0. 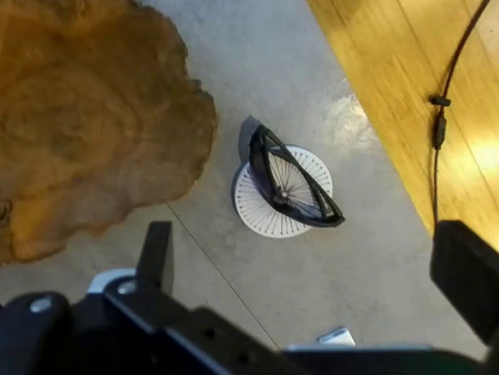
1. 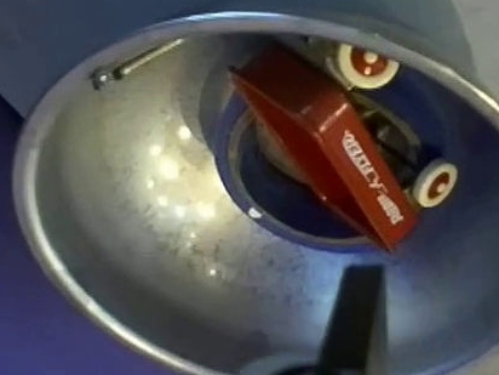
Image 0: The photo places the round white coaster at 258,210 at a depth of 52 cm.
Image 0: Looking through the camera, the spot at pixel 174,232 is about 52 cm away.
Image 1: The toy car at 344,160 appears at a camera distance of 30 cm.
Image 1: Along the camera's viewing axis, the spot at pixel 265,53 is 30 cm out.
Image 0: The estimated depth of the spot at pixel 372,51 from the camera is 136 cm.
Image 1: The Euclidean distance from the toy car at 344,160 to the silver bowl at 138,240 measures 12 cm.
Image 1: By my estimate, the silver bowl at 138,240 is 39 cm from the camera.
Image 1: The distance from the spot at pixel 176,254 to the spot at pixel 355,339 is 28 cm.
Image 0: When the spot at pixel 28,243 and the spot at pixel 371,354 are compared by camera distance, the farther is the spot at pixel 28,243.
